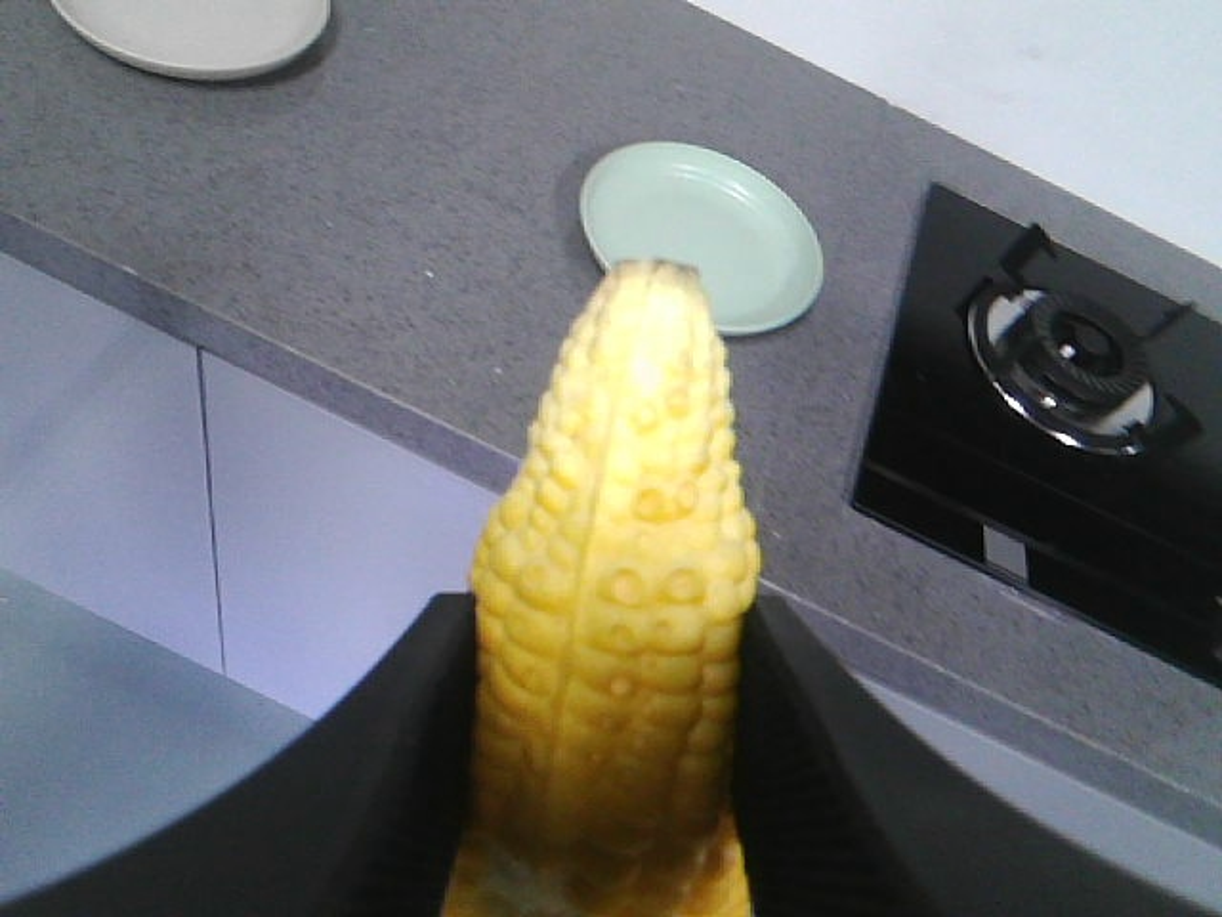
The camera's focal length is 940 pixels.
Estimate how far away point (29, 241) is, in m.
0.59
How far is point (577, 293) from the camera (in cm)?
67.0
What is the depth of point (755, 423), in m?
0.65
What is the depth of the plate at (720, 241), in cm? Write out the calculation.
Physical span ≈ 19.4 cm
Edge pixels: (593, 169), (815, 295)
Span in pixels = √((815 − 593)² + (295 − 169)²) = 255 px
Depth = focal length × physical span ÷ span in pixels = 940 × 19.4 ÷ 255 = 71.5 cm
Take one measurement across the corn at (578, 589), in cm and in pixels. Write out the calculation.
Physical span ≈ 3.3 cm
Edge pixels: (471, 586), (752, 595)
Span in pixels = √((752 − 471)² + (595 − 586)²) = 281 px
